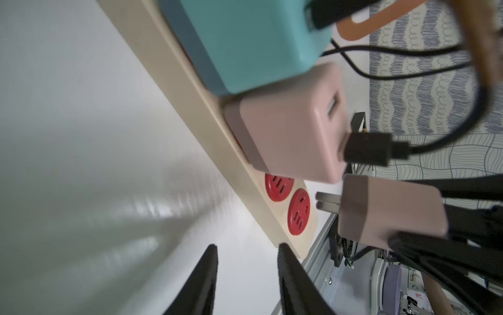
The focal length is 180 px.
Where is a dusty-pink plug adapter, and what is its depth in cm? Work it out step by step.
Pixel: (381, 207)
Edge pixels: (376, 247), (387, 179)
Size in pixels = √((387 - 376)² + (247 - 179)²) = 69 px
Real size ≈ 3.8 cm
Depth = focal length × real size / size in pixels = 180 × 3.8 / 69 = 9.9 cm
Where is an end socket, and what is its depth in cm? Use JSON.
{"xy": [299, 211], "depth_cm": 14.7}
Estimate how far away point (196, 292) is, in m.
0.064
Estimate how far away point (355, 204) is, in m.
0.100
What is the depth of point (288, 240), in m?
0.145
